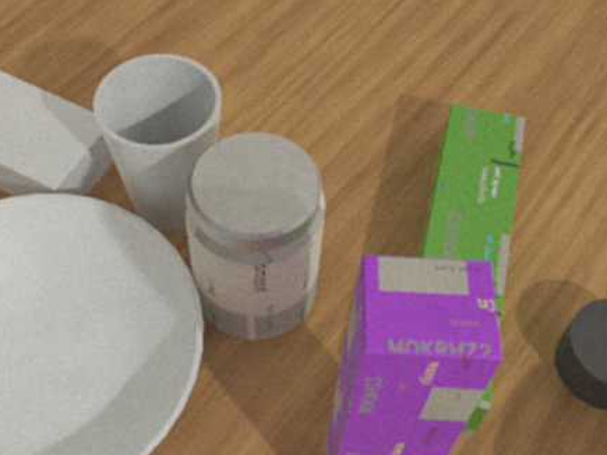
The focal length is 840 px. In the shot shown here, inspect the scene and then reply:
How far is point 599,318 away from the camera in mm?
456

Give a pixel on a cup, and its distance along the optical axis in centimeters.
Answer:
(158, 116), 49.5 centimeters

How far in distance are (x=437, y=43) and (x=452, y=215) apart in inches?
7.13

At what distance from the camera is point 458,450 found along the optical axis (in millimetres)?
443

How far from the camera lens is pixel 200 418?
445 mm

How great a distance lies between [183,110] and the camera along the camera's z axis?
19.33 inches

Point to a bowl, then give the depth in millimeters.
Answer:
(23,356), 455 millimeters

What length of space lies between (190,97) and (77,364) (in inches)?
6.46

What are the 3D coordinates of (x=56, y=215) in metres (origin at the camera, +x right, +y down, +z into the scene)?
(-0.142, -0.007, 0.474)

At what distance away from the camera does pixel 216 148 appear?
410 mm

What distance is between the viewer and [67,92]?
1.864ft

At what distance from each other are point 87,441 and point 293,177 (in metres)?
0.17

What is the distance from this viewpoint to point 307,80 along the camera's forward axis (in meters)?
0.58

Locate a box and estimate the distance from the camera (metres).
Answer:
(3, 130), 0.504 metres

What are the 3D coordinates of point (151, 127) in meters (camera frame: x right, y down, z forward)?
(-0.092, -0.060, 0.500)

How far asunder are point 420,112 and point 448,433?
0.30 metres

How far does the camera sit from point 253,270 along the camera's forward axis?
0.40 metres
